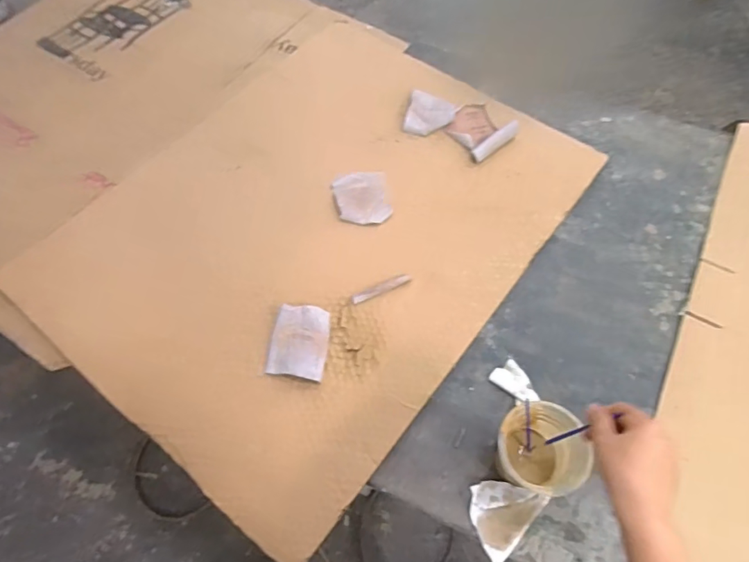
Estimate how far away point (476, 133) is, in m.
0.996
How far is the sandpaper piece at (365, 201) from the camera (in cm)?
94.0
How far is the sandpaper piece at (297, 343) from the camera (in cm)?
79.5
